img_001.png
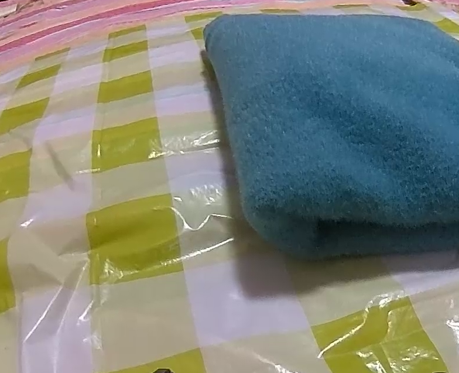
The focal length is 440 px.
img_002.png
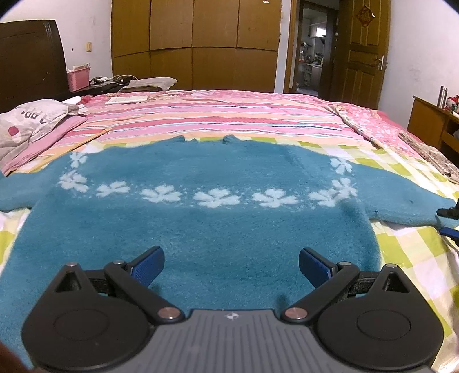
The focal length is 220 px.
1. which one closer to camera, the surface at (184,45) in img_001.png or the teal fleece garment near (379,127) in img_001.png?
the teal fleece garment near (379,127) in img_001.png
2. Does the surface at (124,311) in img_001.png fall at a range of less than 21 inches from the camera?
yes
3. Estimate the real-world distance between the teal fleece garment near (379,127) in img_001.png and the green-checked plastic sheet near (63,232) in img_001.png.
roughly 7.9 inches
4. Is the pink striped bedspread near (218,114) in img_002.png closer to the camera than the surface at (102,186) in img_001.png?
no
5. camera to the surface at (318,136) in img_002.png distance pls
roughly 21.1 inches
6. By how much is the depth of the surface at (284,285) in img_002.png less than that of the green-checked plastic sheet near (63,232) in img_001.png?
3.4 inches
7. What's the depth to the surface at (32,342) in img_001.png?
roughly 8.1 inches
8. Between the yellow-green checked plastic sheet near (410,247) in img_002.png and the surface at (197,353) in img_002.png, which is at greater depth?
the yellow-green checked plastic sheet near (410,247) in img_002.png
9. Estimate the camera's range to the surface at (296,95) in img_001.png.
roughly 9.7 inches
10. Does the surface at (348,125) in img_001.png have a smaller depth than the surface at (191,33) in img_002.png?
yes
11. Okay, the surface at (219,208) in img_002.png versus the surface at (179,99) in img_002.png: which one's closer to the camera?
the surface at (219,208) in img_002.png
